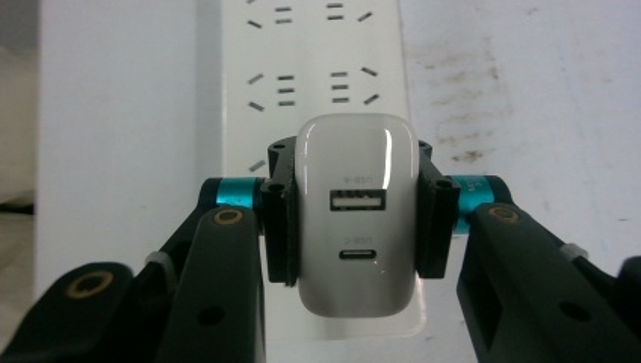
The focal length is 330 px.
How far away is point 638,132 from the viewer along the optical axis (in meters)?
0.176

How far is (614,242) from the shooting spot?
0.169 metres

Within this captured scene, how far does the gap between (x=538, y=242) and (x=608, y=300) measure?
0.047 feet

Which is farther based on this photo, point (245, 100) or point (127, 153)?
point (127, 153)

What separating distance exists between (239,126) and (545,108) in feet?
0.537

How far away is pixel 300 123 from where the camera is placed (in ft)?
0.495

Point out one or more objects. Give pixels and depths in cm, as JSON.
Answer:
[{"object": "white USB charger", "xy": [359, 212], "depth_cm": 9.2}]

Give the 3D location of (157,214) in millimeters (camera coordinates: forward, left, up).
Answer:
(177, 88, -18)

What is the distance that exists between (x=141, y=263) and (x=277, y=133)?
10.3 cm

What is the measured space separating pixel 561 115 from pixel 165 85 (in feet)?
0.728

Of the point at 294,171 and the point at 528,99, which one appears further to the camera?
the point at 528,99

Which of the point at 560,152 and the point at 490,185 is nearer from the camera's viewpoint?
the point at 490,185

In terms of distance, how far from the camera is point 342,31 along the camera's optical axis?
6.16 inches

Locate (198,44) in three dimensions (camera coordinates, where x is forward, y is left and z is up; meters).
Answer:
(0.190, 0.070, 0.079)

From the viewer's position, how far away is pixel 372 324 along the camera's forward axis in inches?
5.43

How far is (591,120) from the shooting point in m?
0.178

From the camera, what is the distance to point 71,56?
192 millimetres

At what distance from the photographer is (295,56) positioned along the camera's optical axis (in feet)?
0.510
